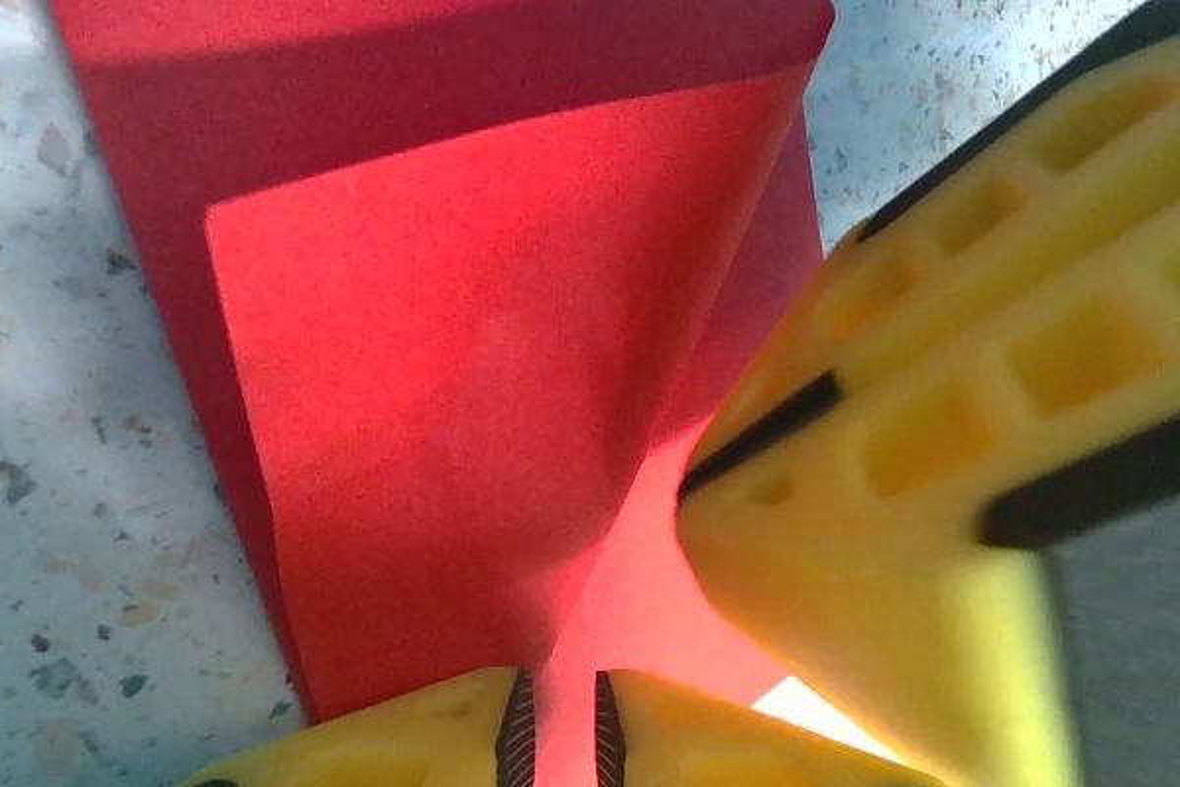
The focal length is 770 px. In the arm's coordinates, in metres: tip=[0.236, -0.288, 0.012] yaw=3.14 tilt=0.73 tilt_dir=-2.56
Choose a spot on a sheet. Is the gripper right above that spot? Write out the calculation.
Sheet: at (455, 347)
Where the gripper would land: (543, 694)
Error right in the image ≈ -0.015 m
Error up in the image ≈ 0.043 m
Image right, in the arm's axes = (cos(yaw), sin(yaw)) = (cos(3.14), sin(3.14)) = (-1.000, 0.002)
Image up, in the arm's axes = (-sin(yaw), cos(yaw)) = (-0.002, -1.000)
Move = error right · image right + error up · image up = -0.015 · (-1.000, 0.002) + 0.043 · (-0.002, -1.000) = (0.015, -0.043) m
Target = tip + move = (0.236, -0.288) + (0.015, -0.043) = (0.251, -0.331) m
Length of the move = √(0.015² + (-0.043)²) = 0.046 m
Lined up (within 0.02 m)? 0.046 ≥ 0.02, so no
